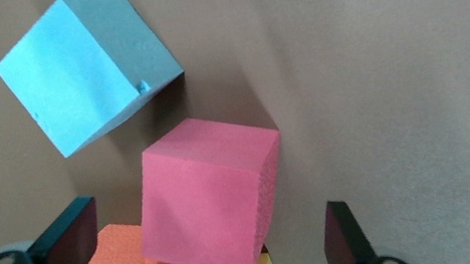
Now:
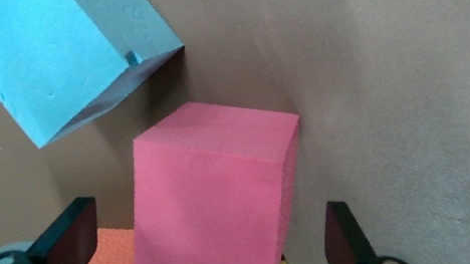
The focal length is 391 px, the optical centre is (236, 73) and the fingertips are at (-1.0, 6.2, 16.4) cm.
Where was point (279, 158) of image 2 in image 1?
[258, 168]
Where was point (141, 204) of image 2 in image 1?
[147, 204]
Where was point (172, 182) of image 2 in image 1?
[172, 186]
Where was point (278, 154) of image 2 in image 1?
[258, 164]
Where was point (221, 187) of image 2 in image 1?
[211, 190]
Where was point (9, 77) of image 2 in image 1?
[42, 100]
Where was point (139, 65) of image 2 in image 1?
[147, 92]
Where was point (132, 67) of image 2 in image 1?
[141, 94]
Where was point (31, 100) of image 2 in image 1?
[60, 119]
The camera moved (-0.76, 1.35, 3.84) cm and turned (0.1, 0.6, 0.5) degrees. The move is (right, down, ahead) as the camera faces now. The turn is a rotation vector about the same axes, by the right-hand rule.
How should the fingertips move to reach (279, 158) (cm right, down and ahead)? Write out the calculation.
In image 1: (258, 168)
Lens distortion: small
Without the rotation = (258, 168) rotated by (-0.1, -0.6, -0.5) degrees = (255, 168)
Disparity in x = 255 − 279 = -24 px
Pixels from centre = 255 − 236 = 19 px
Depth = (focal length × move right − pixels from centre × move ahead) / disparity = (391 × (-0.76) − 19 × 3.84) / (-24) = (-297.16 − 72.96) / (-24) = -370.12 / (-24) = 15.4 cm
Right of the camera = (x − centre x) × depth / focal length = (279 − 236) × 15.4 / 391 = 1.7 cm
Down from the camera = (y − centre y) × depth / focal length = (158 − 73) × 15.4 / 391 = 3.3 cm
Offset = (right, down, depth) − fingertips = (1.7, 3.3, 15.4) − (-1.0, 6.2, 16.4) = (2.7, -2.9, -1.0) cm
Between the fingers? no
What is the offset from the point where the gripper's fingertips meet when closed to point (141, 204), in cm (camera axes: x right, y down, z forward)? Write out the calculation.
In image 1: (147, 204)
Lens distortion: small
Without the rotation = (147, 204) rotated by (-0.1, -0.6, -0.5) degrees = (144, 206)
Disparity in x = 144 − 141 = 3 px, too small to triangulate
Depth by eye ≈ 15.7 cm
Right of the camera = (x − centre x) × depth / focal length = (141 − 236) × 15.7 / 391 = -3.8 cm
Down from the camera = (y − centre y) × depth / focal length = (204 − 73) × 15.7 / 391 = 5.3 cm
Offset = (right, down, depth) − fingertips = (-3.8, 5.3, 15.7) − (-1.0, 6.2, 16.4) = (-2.8, -0.9, -0.7) cm
Between the fingers? maybe
